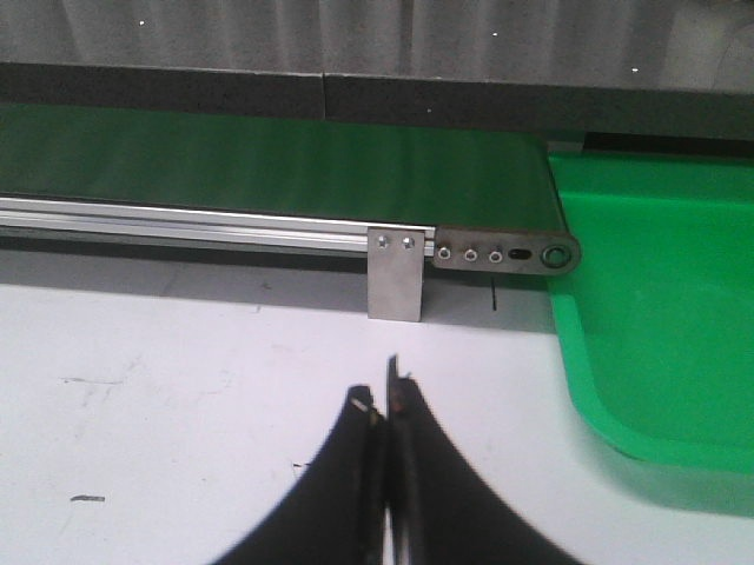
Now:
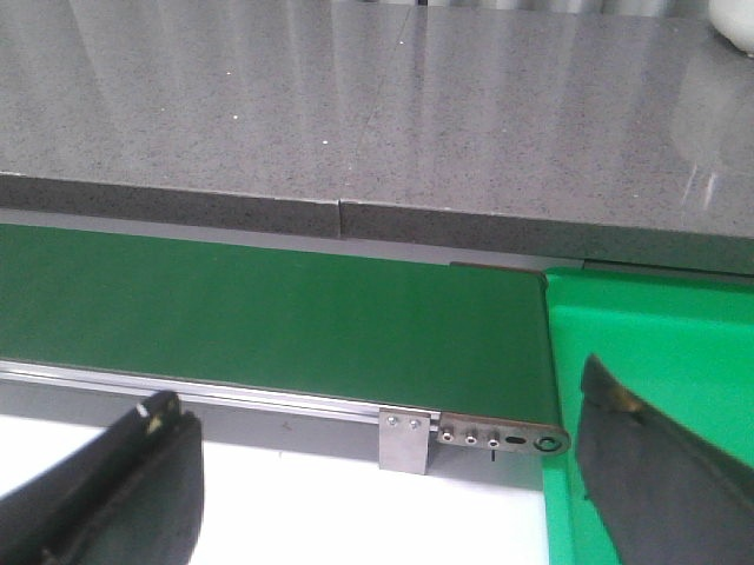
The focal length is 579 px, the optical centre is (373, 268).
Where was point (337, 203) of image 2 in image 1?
[321, 76]
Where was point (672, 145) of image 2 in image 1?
[667, 43]
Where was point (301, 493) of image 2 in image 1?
[281, 339]
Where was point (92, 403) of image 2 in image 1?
[50, 270]
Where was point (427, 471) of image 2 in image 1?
[422, 318]
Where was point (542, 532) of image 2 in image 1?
[553, 367]
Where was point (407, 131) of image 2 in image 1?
[394, 35]
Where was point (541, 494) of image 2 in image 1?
[552, 335]
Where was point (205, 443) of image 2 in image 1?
[173, 300]
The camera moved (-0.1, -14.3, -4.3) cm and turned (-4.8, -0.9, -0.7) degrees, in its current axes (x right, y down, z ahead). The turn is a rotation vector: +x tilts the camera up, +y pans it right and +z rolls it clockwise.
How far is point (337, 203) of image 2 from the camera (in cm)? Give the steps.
Match in image 1: (321, 76)
Lens distortion: small
Without the rotation = (321, 76) rotated by (4.8, 0.9, 0.7) degrees = (331, 20)
Disparity in y = 20 - 203 = -183 px
Pixels from centre = 20 - 268 = -248 px
Depth = (focal length * move down - pixels from centre * move ahead) / disparity = (579 * (-14.3) - (-248) * (-4.3)) / (-183) = (-8279.7 - 1066.4) / (-183) = -9346.1 / (-183) = 51.1 cm
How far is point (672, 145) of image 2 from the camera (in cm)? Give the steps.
Match in image 1: (667, 43)
Lens distortion: small
Without the rotation = (667, 43) rotated by (4.8, 0.9, 0.7) degrees = (693, -13)
Disparity in y = -13 - 145 = -158 px
Pixels from centre = -13 - 268 = -281 px
Depth = (focal length * move down - pixels from centre * move ahead) / disparity = (579 * (-14.3) - (-281) * (-4.3)) / (-158) = (-8279.7 - 1208.3) / (-158) = -9488 / (-158) = 60.1 cm
